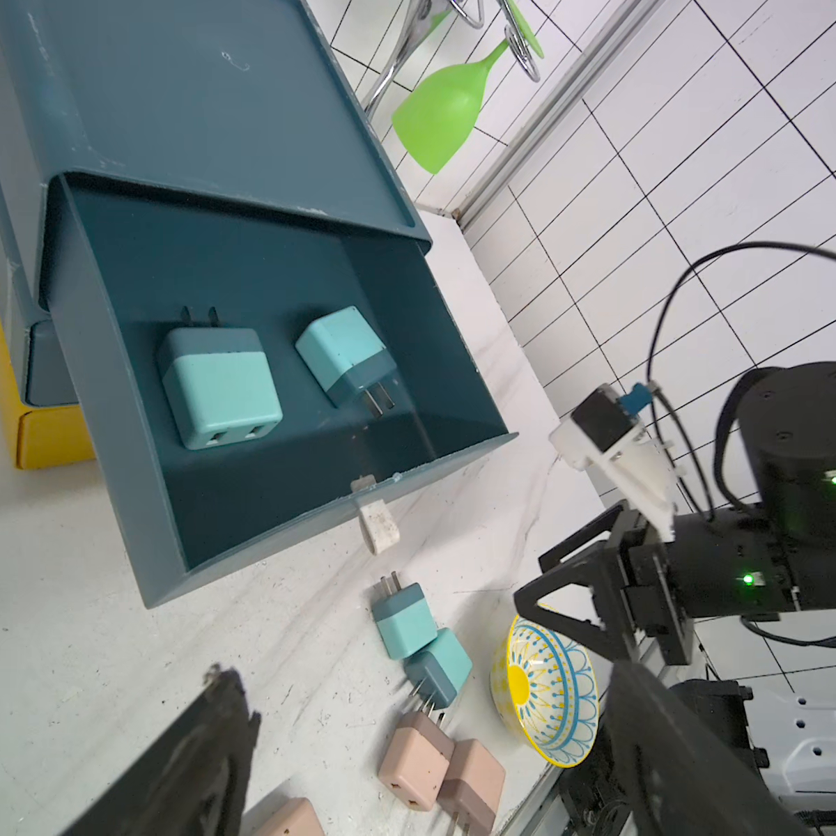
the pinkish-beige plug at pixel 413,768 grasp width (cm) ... 4.6
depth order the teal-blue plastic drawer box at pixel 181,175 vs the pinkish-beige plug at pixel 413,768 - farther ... pinkish-beige plug
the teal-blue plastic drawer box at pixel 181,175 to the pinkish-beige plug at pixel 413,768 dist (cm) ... 36.8
